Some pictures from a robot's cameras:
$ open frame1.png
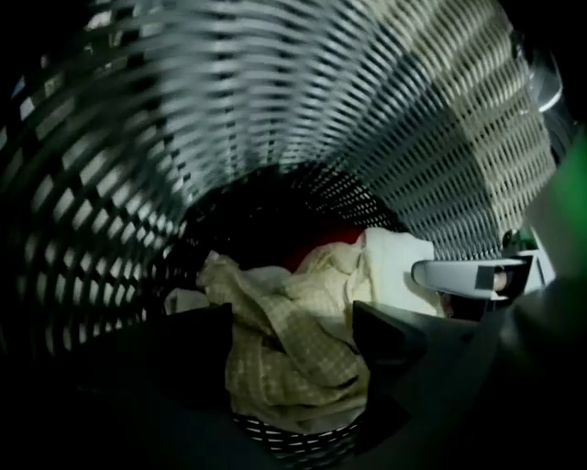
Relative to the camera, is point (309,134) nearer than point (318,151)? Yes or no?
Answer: Yes
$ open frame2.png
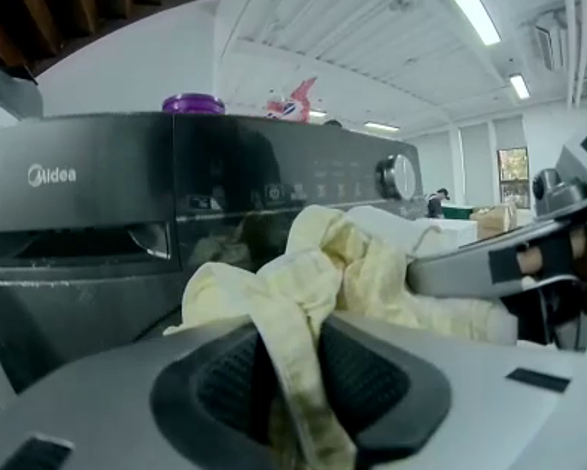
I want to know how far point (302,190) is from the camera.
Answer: 21.1 centimetres
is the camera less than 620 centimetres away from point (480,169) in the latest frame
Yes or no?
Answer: Yes
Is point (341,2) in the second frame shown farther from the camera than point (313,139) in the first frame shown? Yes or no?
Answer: Yes
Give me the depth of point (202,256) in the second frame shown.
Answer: 17.1 centimetres
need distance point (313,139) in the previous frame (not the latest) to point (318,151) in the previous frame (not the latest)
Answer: 2.5 centimetres
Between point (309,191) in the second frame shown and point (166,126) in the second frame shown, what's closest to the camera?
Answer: Point (166,126) in the second frame shown
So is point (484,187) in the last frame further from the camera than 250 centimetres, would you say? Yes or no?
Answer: Yes
